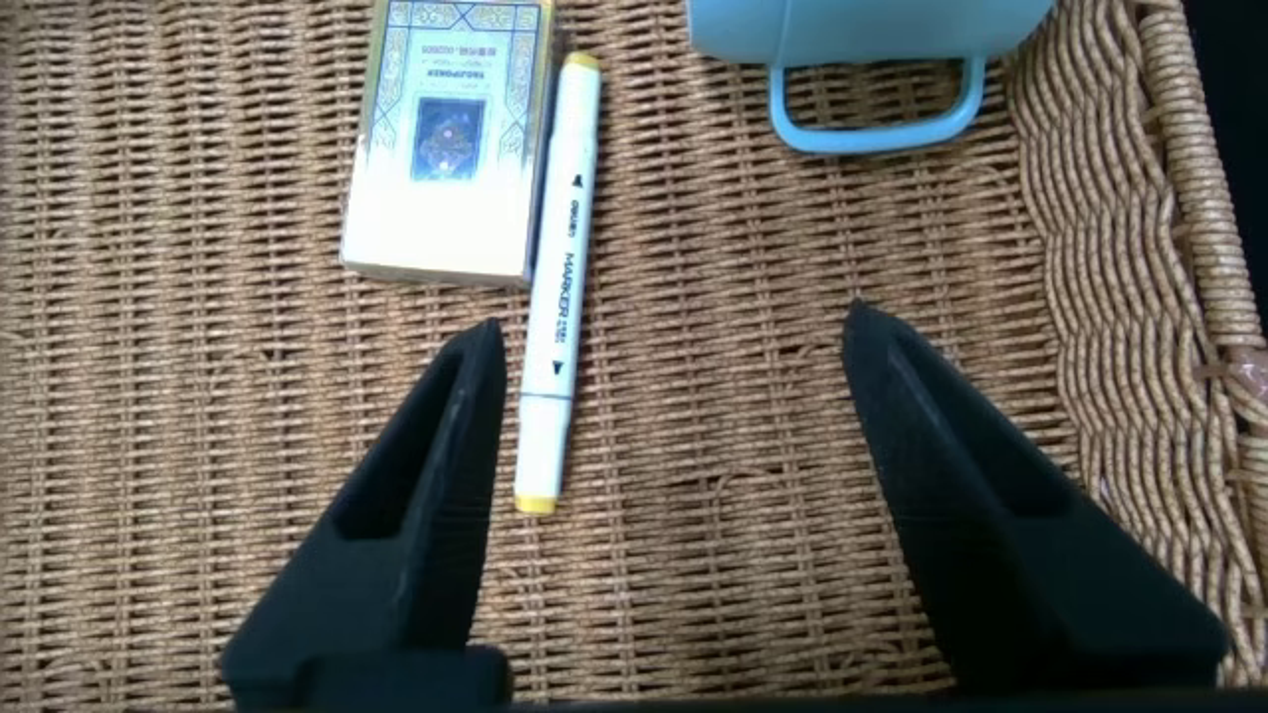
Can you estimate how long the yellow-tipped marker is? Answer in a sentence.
The estimated length of the yellow-tipped marker is 0.150 m.

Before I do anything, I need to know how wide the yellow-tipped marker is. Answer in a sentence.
For the yellow-tipped marker, the width is 0.016 m.

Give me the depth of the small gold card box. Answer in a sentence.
As far as I can tell, the small gold card box is 0.208 m from the camera.

